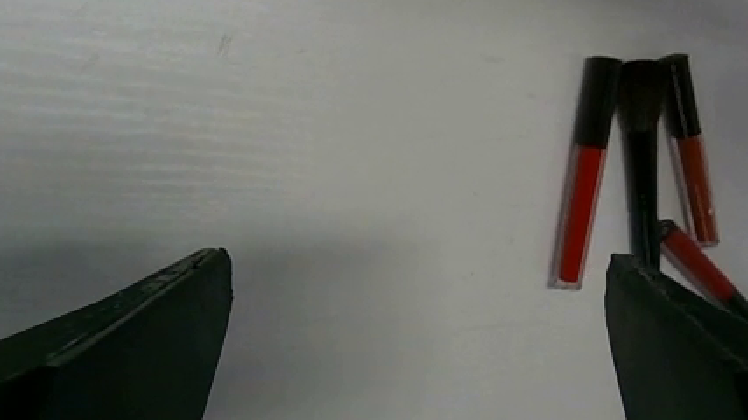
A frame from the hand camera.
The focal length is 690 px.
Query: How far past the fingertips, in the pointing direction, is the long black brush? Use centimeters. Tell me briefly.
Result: Roughly 15.1 cm ahead of the tips.
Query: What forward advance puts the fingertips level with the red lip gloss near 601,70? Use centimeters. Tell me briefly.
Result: Around 14.2 cm to go.
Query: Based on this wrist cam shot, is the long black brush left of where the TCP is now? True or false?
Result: false
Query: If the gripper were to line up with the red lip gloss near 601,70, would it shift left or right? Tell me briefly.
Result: My answer: right.
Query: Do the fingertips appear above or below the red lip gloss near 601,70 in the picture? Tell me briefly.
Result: The fingertips appear below the red lip gloss near 601,70 in the picture.
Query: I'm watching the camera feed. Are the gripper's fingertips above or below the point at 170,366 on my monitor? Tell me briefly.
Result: The gripper's fingertips appear above the point at 170,366 in the image.
